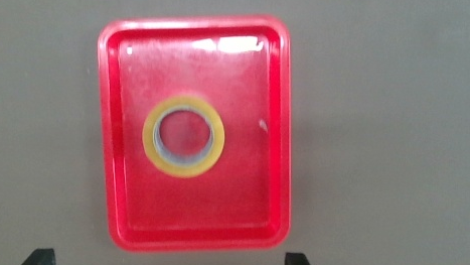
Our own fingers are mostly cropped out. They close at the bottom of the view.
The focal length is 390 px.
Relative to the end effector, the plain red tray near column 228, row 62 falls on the right.
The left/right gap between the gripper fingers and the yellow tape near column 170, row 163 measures 2.4 centimetres left.
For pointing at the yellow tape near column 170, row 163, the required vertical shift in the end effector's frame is down.
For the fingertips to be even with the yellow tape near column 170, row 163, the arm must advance 37.0 centimetres.
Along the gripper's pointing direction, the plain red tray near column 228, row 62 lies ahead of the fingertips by 41.8 centimetres.
